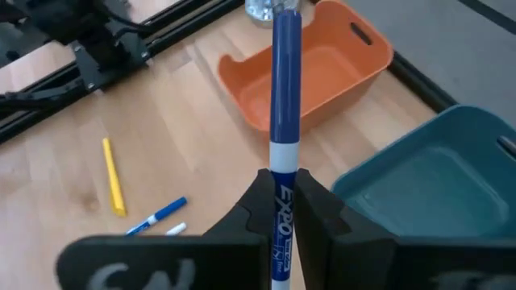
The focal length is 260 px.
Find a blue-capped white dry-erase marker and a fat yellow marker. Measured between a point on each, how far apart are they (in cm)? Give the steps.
Blue-capped white dry-erase marker: pixel (285, 101), depth ≈ 9.8 cm
Fat yellow marker: pixel (117, 200), depth ≈ 37.4 cm
Offset across the image ≈ 23.3 cm
Depth offset = 37.4 − 9.8 = 27.6 cm
Straight-line distance = √(offset across the image² + depth offset²) = √(23.3² + 27.6²) = 36.1 cm
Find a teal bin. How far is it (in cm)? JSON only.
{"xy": [432, 188], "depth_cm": 32.2}
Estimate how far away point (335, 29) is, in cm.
39.5
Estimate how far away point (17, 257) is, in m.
0.376
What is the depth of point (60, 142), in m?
0.448
